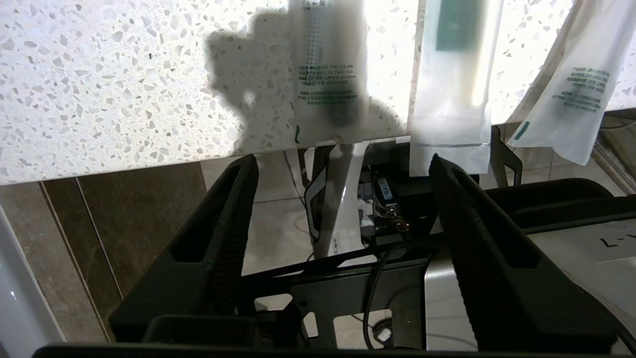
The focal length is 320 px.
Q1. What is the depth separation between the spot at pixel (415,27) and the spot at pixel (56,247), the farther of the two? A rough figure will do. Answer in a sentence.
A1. Depth-wise, the spot at pixel (56,247) exceeds the spot at pixel (415,27) by 35cm.

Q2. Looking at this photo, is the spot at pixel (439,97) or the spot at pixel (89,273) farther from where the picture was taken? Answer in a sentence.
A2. In terms of distance to the camera, between the spot at pixel (439,97) and the spot at pixel (89,273) the larger belongs to the spot at pixel (89,273).

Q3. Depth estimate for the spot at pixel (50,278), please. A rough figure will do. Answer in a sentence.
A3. Looking through the camera, the spot at pixel (50,278) is about 51cm away.

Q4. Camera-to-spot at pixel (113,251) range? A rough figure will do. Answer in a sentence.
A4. The spot at pixel (113,251) appears at a camera distance of 62cm.

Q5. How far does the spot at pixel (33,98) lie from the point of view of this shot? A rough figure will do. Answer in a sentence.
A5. From the viewpoint of this photo, the spot at pixel (33,98) is 15cm away.

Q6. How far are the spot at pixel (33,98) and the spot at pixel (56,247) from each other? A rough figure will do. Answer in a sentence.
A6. distance from the spot at pixel (33,98) to the spot at pixel (56,247) is roughly 46cm

